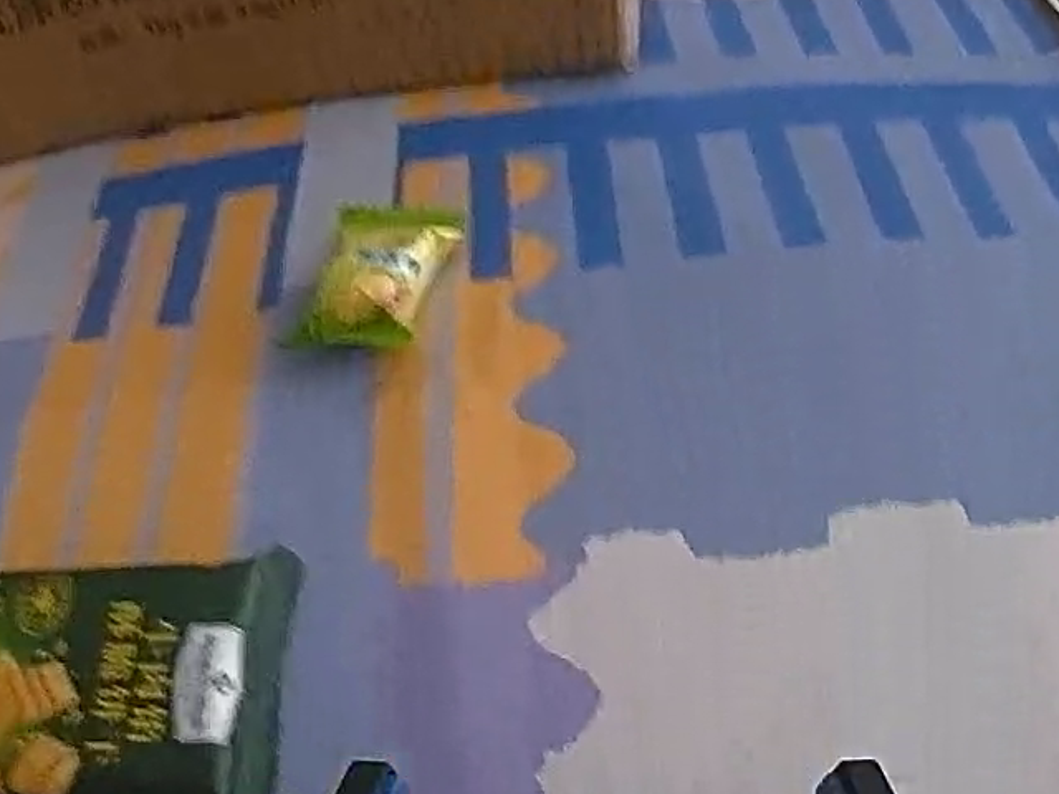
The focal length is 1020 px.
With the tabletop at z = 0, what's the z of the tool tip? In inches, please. 1.2 in.
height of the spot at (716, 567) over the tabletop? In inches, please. 0.0 in.
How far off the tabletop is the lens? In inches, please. 6.2 in.
